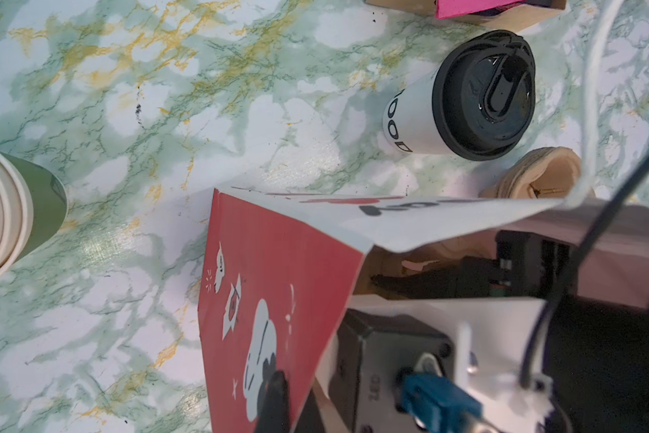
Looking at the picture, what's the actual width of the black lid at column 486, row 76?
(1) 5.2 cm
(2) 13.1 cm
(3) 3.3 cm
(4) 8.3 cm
(4)
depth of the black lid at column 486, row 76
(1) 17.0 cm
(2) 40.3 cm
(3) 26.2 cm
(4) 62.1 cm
(3)
